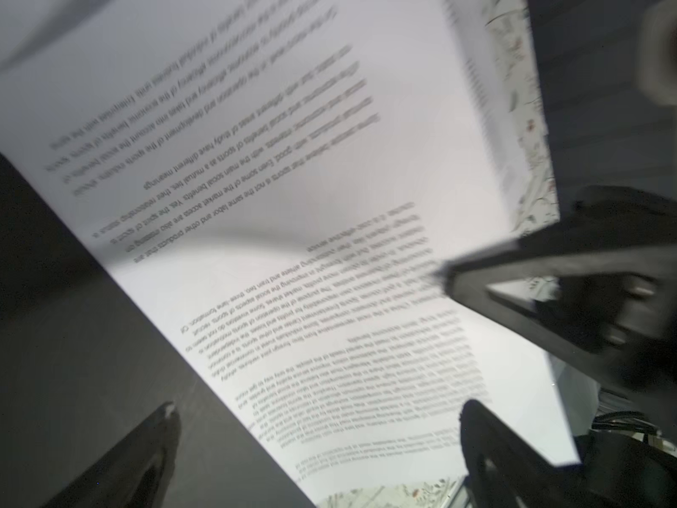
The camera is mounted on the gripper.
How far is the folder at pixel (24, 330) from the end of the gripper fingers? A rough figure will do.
approximately 14 centimetres
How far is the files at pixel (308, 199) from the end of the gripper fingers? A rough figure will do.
approximately 9 centimetres
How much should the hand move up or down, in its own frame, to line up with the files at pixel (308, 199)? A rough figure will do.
up by 5 centimetres
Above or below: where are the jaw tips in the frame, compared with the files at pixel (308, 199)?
below
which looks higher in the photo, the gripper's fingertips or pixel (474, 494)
the gripper's fingertips
